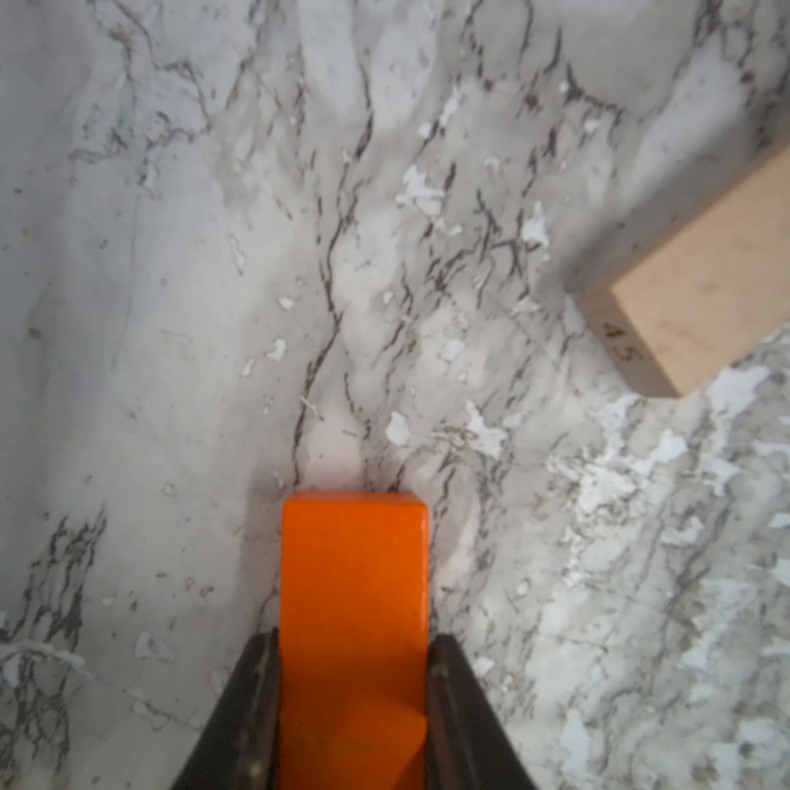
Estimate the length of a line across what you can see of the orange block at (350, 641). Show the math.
True size ≈ 2.7 cm
Endpoints: (279, 641), (427, 642)
Size in pixels = √((427 − 279)² + (642 − 641)²) = 148 px
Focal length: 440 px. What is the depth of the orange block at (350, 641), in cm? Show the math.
Distance = focal length × true size ÷ size in pixels = 440 × 2.7 ÷ 148 = 8.0 cm
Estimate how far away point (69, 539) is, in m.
0.105
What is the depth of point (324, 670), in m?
0.081
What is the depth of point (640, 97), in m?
0.094
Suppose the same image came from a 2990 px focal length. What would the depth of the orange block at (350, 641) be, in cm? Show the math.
Distance = focal length × true size ÷ size in pixels = 2990 × 2.7 ÷ 148 = 54.5 cm
